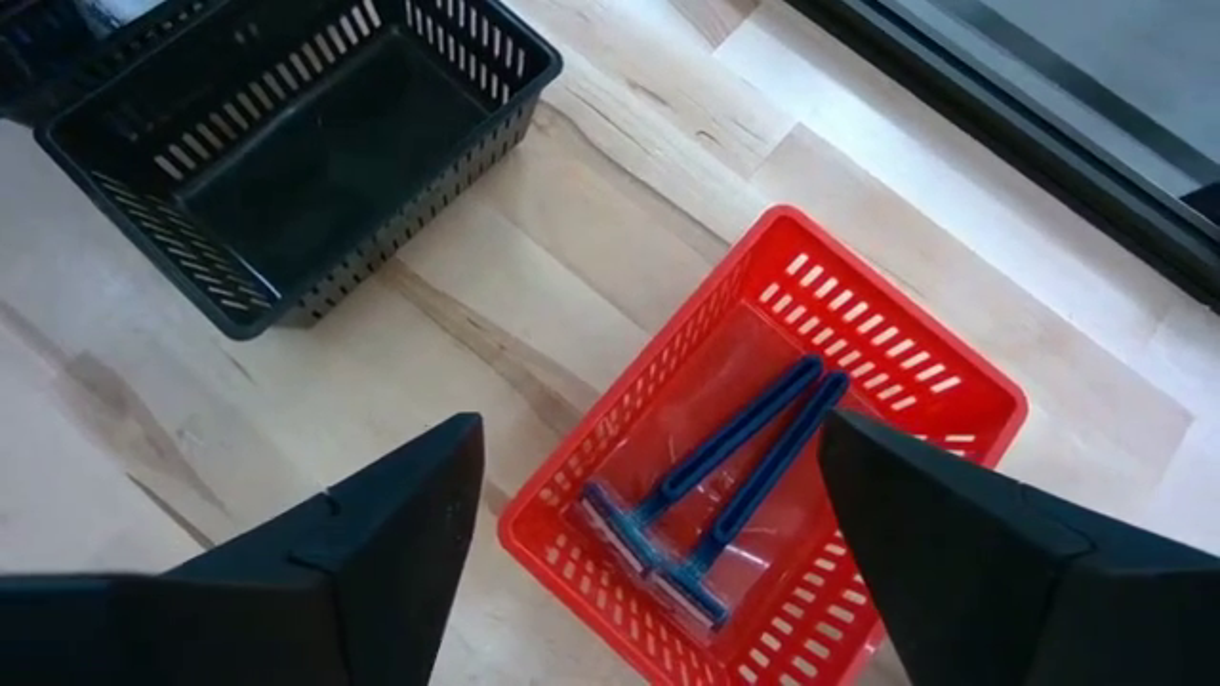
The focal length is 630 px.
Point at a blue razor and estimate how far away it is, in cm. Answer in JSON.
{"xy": [620, 523], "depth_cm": 22.4}
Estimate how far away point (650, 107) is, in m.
0.294
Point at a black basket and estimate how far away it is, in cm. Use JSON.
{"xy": [281, 143], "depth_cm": 27.3}
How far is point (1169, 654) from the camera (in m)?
0.052
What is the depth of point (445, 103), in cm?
28.5
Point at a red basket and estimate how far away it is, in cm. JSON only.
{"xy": [790, 302], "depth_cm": 25.3}
